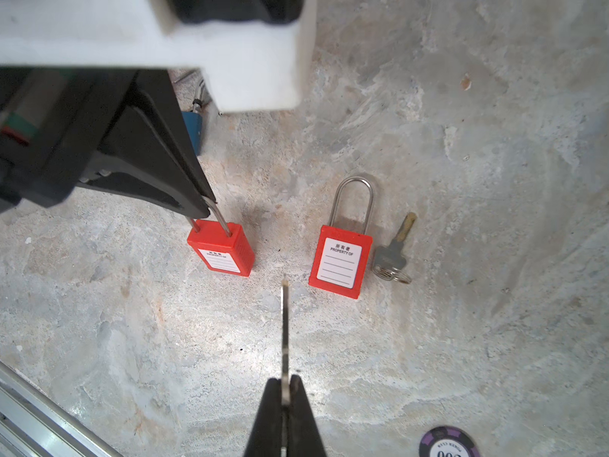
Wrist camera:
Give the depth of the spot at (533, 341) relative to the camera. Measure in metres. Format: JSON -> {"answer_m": 0.197}
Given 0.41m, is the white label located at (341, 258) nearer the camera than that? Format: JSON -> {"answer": true}
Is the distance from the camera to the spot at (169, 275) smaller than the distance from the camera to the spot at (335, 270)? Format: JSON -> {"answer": false}
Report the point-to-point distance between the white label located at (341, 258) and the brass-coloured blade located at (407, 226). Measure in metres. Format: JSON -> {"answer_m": 0.059}
